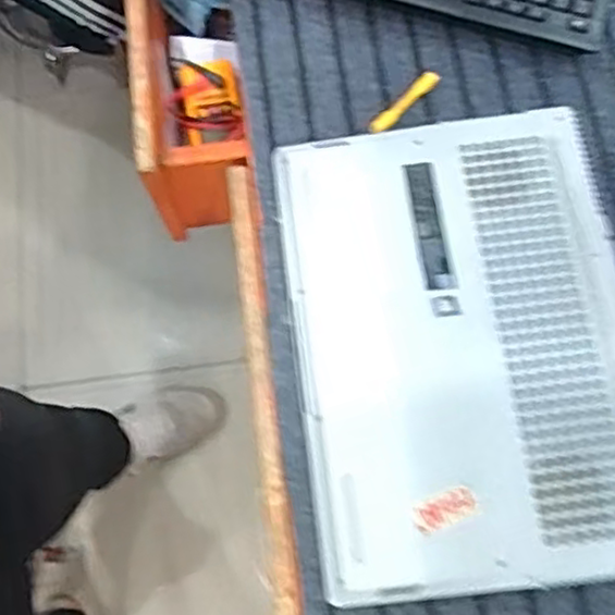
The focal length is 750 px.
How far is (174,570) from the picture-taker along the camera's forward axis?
4.338 ft

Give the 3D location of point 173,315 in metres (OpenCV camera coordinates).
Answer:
(-0.256, 0.013, 1.424)

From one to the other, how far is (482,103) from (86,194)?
103.5 cm

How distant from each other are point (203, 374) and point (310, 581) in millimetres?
843

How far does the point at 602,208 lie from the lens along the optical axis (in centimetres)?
61.6

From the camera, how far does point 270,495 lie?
1.951ft

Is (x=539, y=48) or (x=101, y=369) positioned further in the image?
(x=101, y=369)

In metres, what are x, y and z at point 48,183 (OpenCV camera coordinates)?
(-0.537, -0.257, 1.503)

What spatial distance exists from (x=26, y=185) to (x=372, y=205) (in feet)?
3.62

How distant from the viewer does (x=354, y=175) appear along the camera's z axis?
2.032 ft

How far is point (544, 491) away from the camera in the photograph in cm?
56.3

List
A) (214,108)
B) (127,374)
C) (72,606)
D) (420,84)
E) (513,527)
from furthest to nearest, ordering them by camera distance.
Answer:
(127,374) → (72,606) → (214,108) → (420,84) → (513,527)

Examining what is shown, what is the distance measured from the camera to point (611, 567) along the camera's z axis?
552mm

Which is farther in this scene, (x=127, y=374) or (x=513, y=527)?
(x=127, y=374)

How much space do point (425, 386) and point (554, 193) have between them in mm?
191

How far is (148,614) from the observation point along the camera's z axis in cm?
130.6

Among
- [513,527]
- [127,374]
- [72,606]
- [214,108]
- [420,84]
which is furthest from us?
[127,374]

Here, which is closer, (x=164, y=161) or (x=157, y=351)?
(x=164, y=161)

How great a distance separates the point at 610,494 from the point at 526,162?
258 mm

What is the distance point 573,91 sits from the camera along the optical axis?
0.66 meters

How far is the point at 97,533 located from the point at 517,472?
960mm

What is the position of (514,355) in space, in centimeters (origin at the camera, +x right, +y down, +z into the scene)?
(15.6, 3.4, 58.3)

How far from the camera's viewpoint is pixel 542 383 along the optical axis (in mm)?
578
